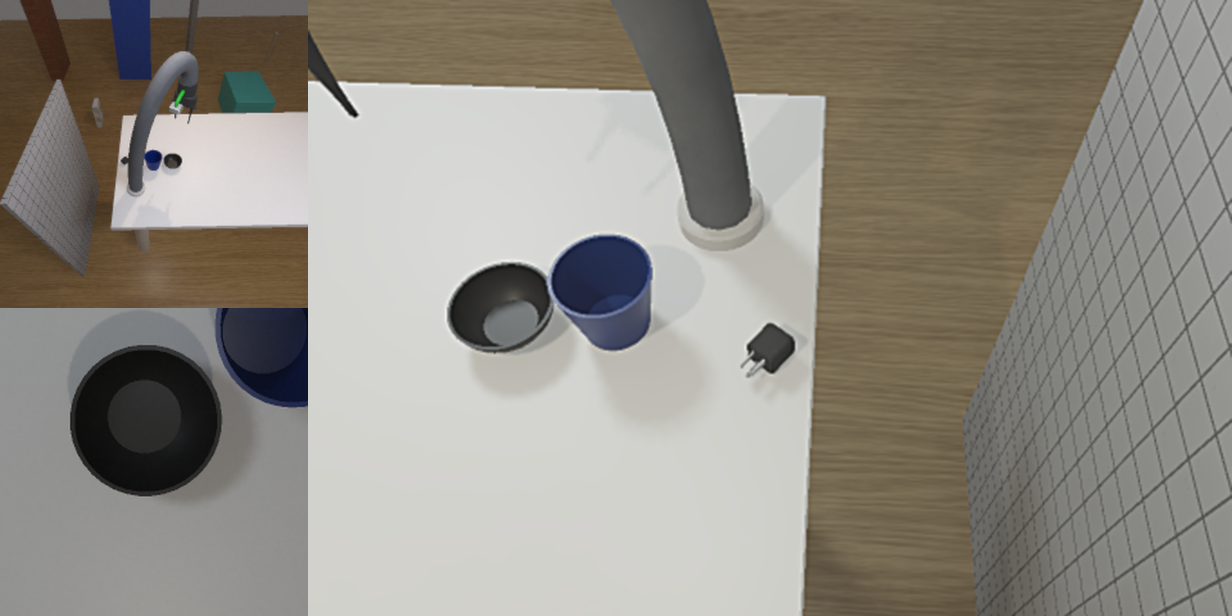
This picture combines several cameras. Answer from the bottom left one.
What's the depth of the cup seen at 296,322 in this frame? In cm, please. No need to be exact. 39
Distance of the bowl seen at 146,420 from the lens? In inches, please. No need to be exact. 16
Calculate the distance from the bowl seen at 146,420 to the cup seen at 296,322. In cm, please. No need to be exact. 12
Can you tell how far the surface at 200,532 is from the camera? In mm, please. 416
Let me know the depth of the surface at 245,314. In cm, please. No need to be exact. 38
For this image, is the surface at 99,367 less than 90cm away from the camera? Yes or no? yes
